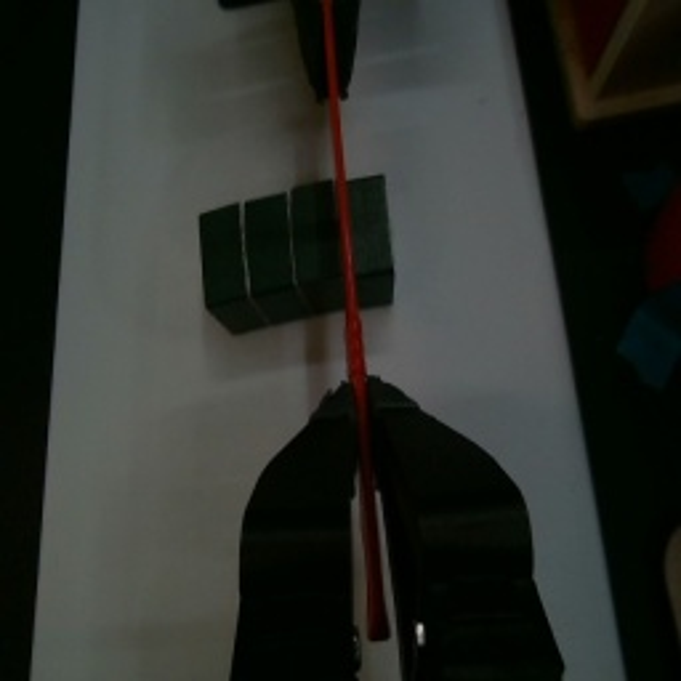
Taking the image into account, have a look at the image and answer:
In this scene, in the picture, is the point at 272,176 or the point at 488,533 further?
the point at 272,176

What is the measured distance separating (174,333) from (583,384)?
0.190 m

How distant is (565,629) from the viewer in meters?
0.163

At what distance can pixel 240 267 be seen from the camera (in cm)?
17.1

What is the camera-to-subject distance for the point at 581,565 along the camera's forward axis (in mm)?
166

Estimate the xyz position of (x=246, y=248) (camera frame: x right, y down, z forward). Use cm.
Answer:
(-4.0, -2.9, 17.2)

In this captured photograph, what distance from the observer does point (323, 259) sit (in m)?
0.169

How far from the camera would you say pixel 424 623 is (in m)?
0.072

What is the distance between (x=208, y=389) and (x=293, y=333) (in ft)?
0.147

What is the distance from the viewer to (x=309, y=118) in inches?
8.59

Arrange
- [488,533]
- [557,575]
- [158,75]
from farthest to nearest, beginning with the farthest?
[158,75], [557,575], [488,533]

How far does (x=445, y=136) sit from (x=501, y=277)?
60 mm

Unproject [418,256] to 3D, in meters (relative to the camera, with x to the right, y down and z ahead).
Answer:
(0.036, -0.030, 0.196)

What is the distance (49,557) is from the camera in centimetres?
18.9

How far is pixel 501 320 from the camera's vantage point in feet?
0.607

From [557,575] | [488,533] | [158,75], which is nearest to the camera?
[488,533]

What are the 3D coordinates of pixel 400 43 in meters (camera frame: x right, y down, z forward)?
(0.030, -0.116, 0.216)

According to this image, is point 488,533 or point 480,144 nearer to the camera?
point 488,533

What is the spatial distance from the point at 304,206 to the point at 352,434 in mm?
95

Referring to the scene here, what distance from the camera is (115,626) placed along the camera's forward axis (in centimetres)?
18.2

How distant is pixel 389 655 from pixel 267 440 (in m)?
0.087

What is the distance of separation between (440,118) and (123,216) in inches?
6.61

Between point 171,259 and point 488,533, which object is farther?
point 171,259
